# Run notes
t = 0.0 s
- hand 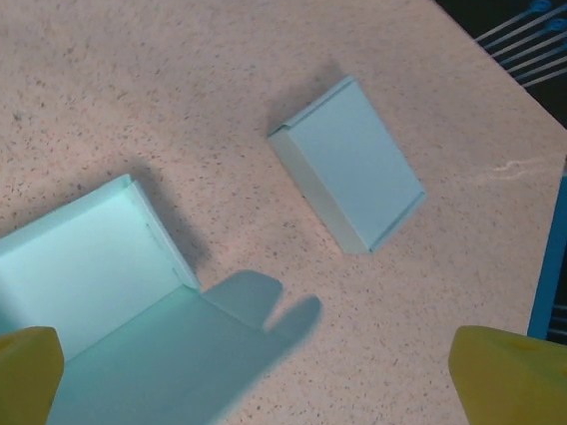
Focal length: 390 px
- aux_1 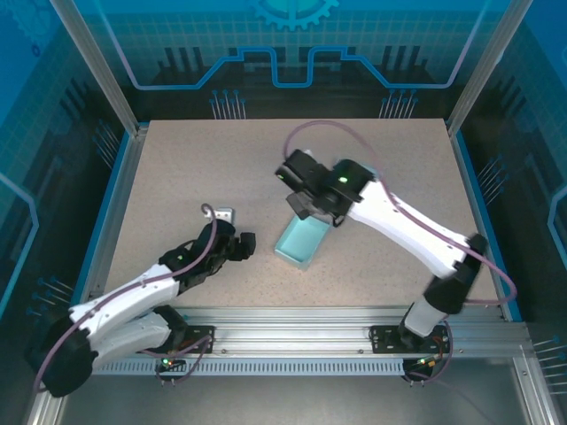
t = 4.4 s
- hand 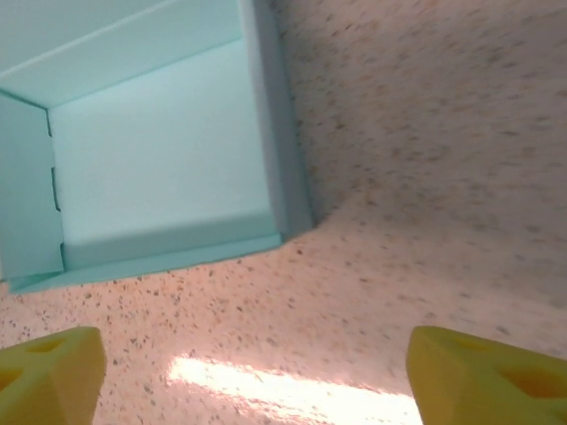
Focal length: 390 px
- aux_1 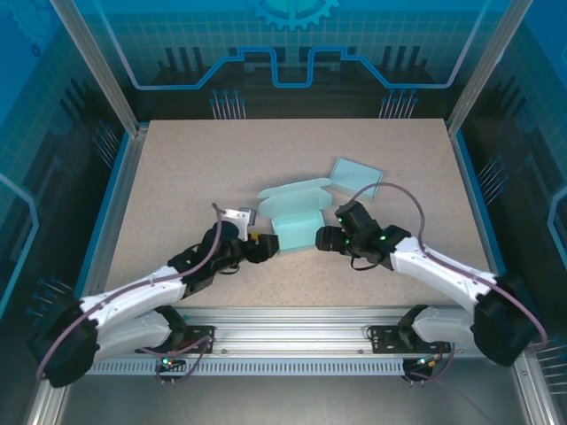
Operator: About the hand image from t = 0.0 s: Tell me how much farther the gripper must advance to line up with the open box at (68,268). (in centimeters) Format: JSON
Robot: {"value_cm": 18.7}
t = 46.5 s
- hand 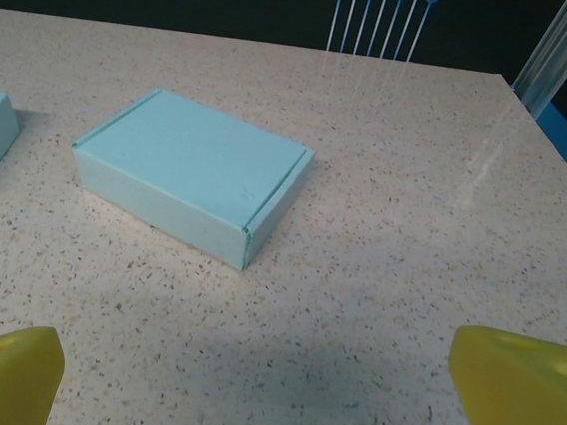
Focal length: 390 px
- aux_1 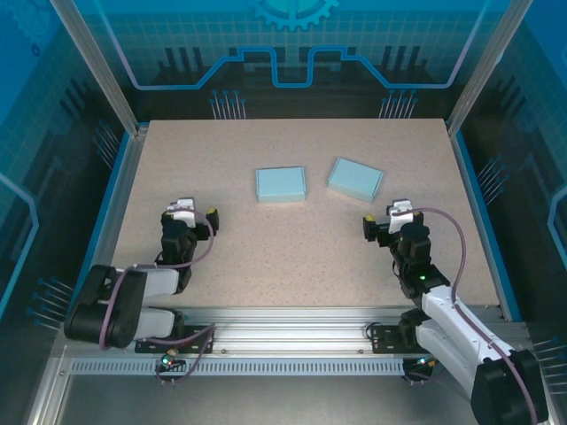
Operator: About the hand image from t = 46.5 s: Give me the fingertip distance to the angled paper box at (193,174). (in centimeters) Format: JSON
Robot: {"value_cm": 19.1}
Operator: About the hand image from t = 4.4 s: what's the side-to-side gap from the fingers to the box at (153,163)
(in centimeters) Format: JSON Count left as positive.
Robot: {"left_cm": 5.3}
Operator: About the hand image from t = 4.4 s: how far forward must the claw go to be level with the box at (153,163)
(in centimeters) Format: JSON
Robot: {"value_cm": 12.6}
